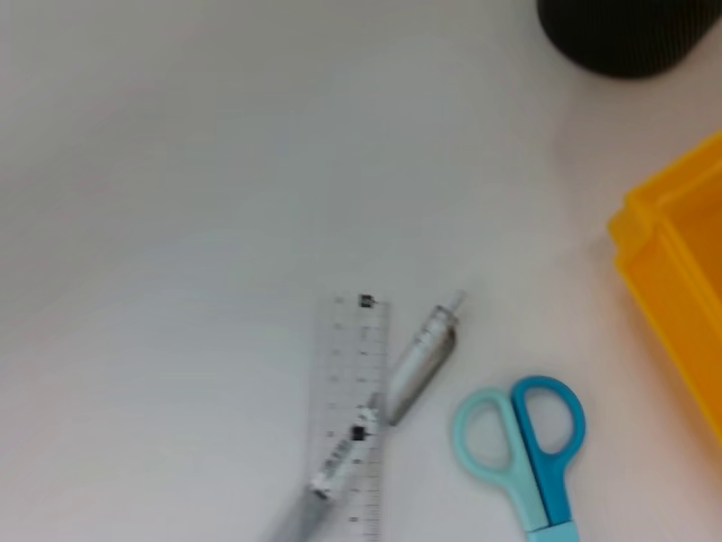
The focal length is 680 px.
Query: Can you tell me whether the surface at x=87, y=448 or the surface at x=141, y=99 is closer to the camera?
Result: The surface at x=87, y=448
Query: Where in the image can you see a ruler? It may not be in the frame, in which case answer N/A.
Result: x=352, y=429
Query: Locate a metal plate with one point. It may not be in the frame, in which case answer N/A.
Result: N/A
